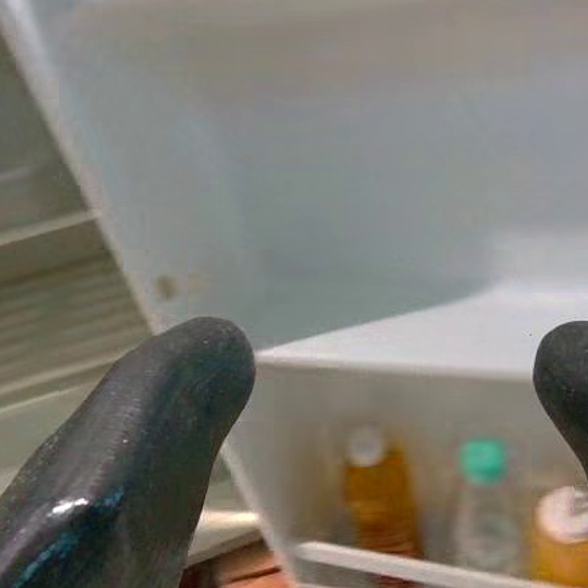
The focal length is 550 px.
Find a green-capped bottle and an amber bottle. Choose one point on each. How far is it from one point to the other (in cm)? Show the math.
Green-capped bottle: pixel (482, 509), depth: about 41.0 cm
Amber bottle: pixel (373, 496), depth: about 45.2 cm
Difference in the image plane: about 8.1 cm
Depth difference = 45.2 - 41.0 = 4.2 cm
Distance = sqrt(difference in the image plane^2 + depth difference^2) = sqrt(8.1^2 + 4.2^2) = 9.1 cm
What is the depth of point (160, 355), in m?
0.08
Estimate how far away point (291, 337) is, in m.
0.34
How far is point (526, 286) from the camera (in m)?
0.32
